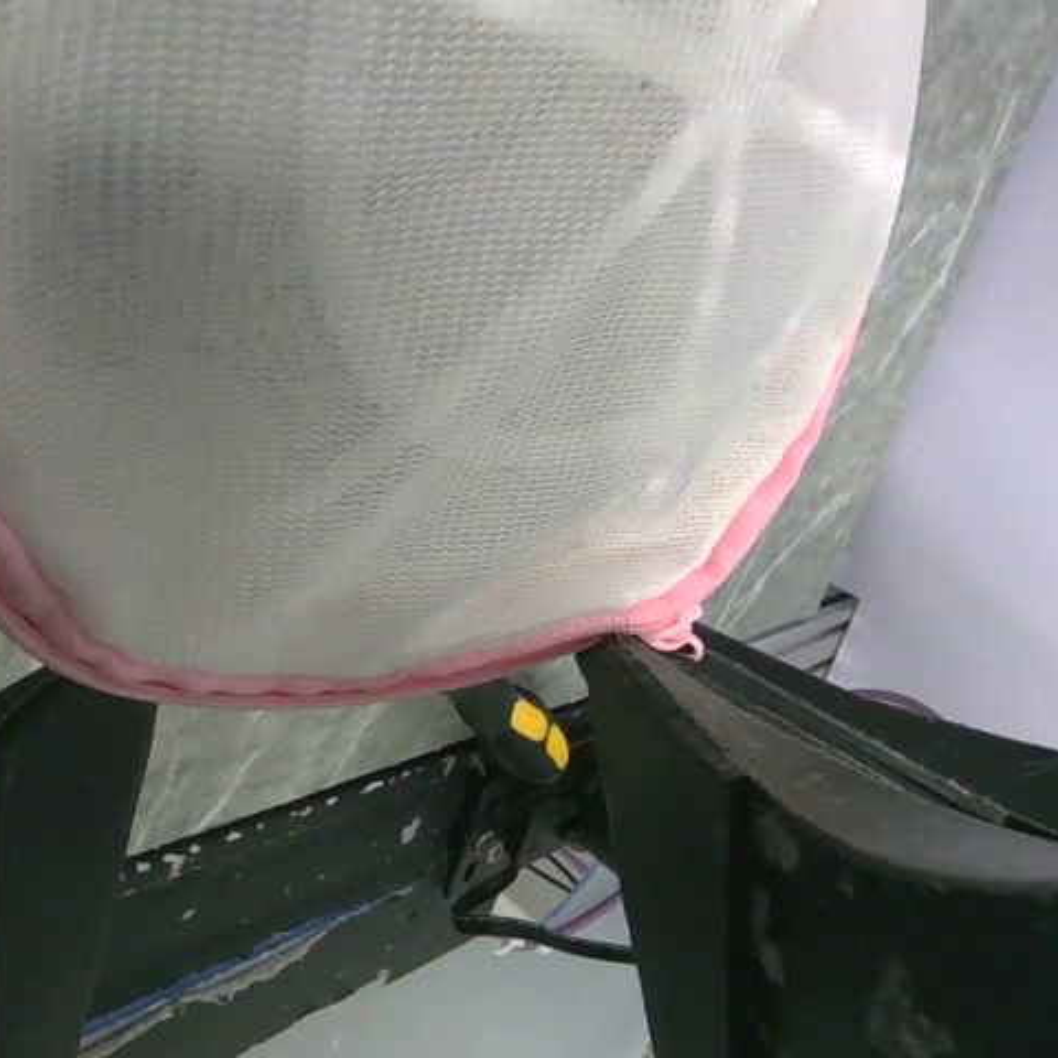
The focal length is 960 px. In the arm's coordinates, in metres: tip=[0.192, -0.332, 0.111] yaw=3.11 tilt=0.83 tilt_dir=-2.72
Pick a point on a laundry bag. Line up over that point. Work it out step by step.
Laundry bag: pixel (252, 340)
Where the gripper would land: (71, 441)
Offset right in the picture ≈ -0.033 m (measured in the arm's xy plane; from this camera angle, the point appears right of the landing spot)
Offset up in the picture ≈ 0.065 m
Picture right, in the arm's axes = (cos(yaw), sin(yaw)) = (cos(3.11), sin(3.11)) = (-1.000, 0.032)
Picture up, in the arm's axes = (-sin(yaw), cos(yaw)) = (-0.032, -1.000)
Move = offset right * picture right + offset up * picture up = -0.033 * (-1.000, 0.032) + 0.065 * (-0.032, -1.000) = (0.031, -0.066) m
Target = tip + move = (0.192, -0.332) + (0.031, -0.066) = (0.223, -0.398) m
Distance to move = sqrt(0.031^2 + (-0.066)^2) = 0.073 m
Lined up to begin with (within 0.02 m)? 0.073 >= 0.02, so no
